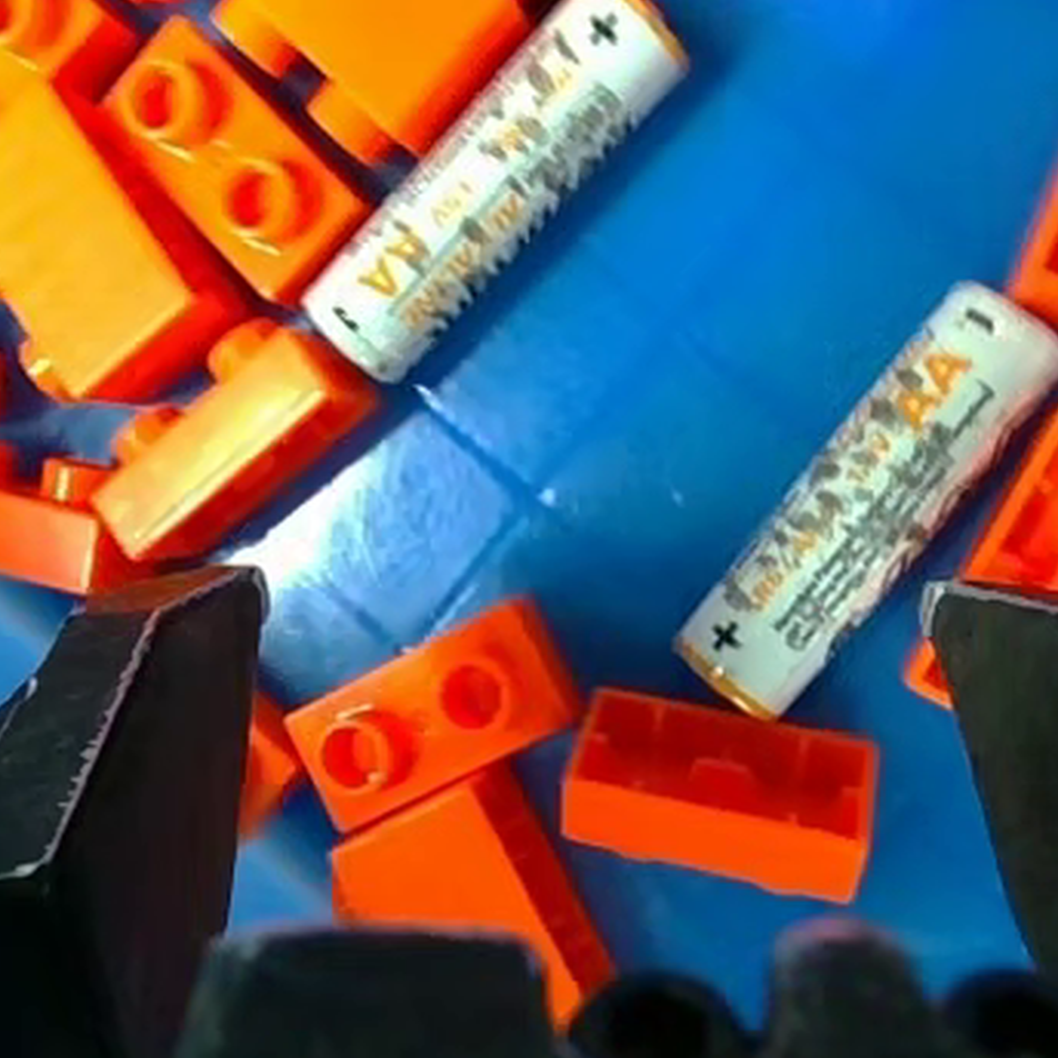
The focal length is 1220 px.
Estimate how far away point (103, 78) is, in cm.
14.0
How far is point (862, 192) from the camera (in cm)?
12.7
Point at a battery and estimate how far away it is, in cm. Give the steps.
Location: (982, 364)
Edges: (716, 691), (1024, 311)
Size in pixels = √((1024 − 716)² + (691 − 311)²) = 489 px
Actual size ≈ 4.8 cm
Depth = focal length × actual size ÷ size in pixels = 1220 × 4.8 ÷ 489 = 12.0 cm
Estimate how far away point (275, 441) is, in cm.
12.9
